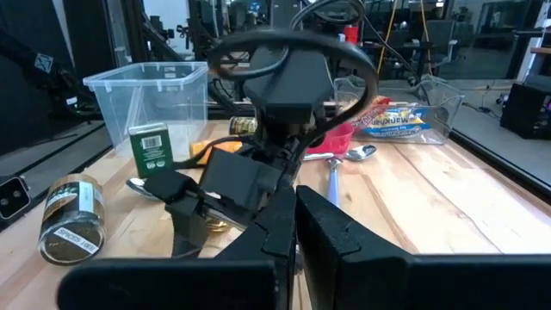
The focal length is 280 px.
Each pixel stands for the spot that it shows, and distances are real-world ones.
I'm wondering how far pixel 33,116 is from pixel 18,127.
Around 170 mm
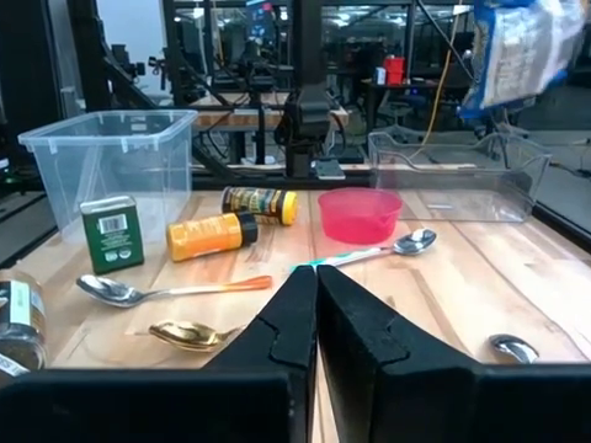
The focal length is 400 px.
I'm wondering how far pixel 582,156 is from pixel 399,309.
Around 5242 mm
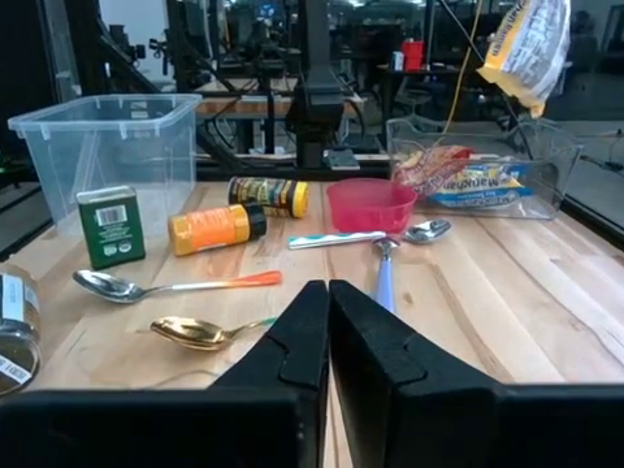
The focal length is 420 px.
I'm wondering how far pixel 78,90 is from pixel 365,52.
Around 4604 mm
